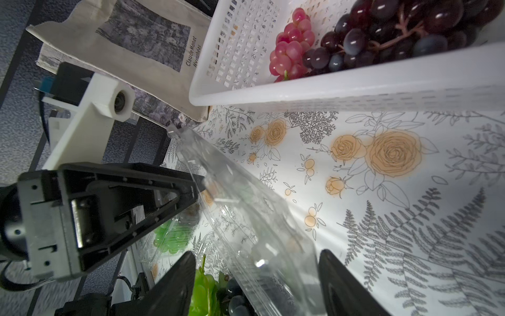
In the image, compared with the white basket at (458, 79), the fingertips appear lower.
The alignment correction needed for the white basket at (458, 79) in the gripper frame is 7.3 centimetres right and 8.3 centimetres up.
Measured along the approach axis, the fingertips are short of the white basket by 0.7 centimetres.
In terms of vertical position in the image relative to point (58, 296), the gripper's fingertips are further up.
